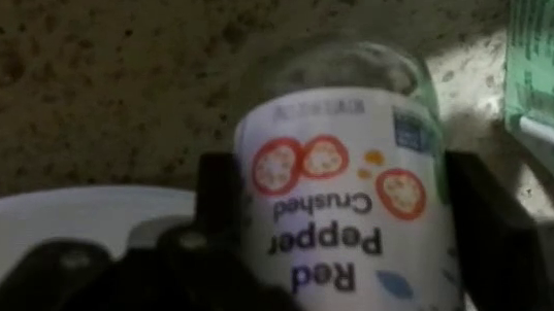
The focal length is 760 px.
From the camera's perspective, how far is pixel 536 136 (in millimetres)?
249

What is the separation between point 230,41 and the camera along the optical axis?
0.719 ft

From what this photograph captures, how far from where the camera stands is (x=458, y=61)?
0.252m

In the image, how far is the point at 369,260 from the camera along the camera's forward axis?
137 millimetres

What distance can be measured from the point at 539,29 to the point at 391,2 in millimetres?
44

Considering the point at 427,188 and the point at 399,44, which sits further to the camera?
the point at 399,44

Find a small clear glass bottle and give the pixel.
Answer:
(340,237)

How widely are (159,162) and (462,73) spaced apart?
4.09 inches

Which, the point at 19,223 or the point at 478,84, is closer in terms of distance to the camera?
the point at 19,223

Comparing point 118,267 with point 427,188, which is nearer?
point 118,267

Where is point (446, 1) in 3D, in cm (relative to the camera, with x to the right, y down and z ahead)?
(5.1, -4.7, 23.6)

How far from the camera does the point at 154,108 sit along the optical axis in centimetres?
22.4

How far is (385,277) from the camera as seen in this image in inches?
5.37

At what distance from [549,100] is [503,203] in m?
0.104

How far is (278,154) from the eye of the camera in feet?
0.492

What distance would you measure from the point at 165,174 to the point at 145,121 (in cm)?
2.3

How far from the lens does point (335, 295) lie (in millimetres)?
134

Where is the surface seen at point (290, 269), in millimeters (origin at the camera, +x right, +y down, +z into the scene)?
(2, 20, 139)
